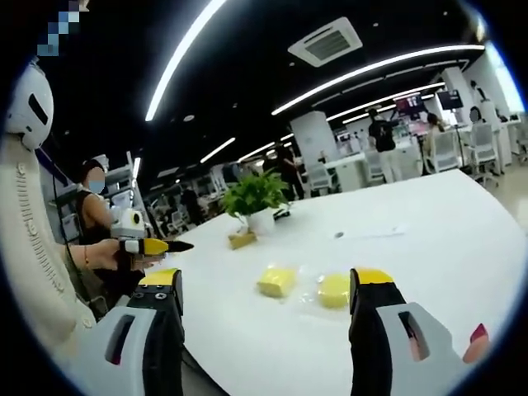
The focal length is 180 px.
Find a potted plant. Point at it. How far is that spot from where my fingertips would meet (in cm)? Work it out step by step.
Where the fingertips would meet: at (279, 266), depth ≈ 12.8 cm
Potted plant: at (252, 200), depth ≈ 81.7 cm
Ahead = object depth − fingertip depth = 81.7 − 12.8 = 68.9 cm
Right of the fingertips ≈ -7.3 cm
Down from the fingertips ≈ -3.1 cm
Total distance = √(ahead² + right² + down²) = √(68.9² + (-7.3)² + (-3.1)²) = 69.4 cm
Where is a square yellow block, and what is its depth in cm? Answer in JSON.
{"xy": [275, 284], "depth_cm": 39.5}
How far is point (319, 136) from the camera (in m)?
5.534
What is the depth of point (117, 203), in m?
1.765
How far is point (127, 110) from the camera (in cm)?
187.7
